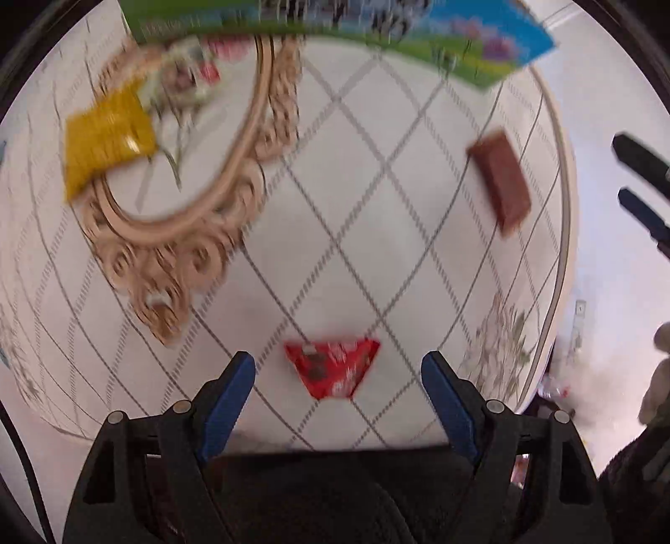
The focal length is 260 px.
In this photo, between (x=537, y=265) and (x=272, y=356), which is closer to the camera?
(x=272, y=356)

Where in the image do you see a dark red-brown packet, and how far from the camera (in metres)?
(501,180), 0.189 metres

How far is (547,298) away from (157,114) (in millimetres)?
455

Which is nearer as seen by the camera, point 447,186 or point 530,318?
point 447,186

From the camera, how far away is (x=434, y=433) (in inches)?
9.19

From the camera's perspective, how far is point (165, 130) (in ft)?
0.457

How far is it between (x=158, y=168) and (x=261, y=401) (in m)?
0.202

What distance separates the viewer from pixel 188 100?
5.39 inches

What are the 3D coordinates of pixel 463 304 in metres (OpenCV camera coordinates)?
(0.110, 0.018, 0.205)

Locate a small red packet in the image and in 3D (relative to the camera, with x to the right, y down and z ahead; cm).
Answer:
[333, 366], at (-0.3, 6.0, 17.9)

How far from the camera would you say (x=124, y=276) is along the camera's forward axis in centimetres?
15.0

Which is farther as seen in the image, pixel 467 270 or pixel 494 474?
pixel 467 270

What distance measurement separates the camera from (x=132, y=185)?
0.463 feet

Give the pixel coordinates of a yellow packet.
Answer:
(105, 140)

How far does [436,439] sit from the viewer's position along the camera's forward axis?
23.6 cm

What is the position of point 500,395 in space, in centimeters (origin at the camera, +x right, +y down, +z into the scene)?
(20.7, 14.1, 25.5)

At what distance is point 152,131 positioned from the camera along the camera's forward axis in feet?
0.442

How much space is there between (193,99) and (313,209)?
0.138 metres

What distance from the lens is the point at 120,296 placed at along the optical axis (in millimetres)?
150

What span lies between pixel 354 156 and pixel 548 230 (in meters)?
0.242
